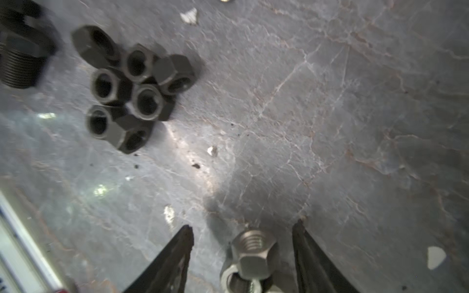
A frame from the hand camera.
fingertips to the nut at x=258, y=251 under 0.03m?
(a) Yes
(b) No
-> a
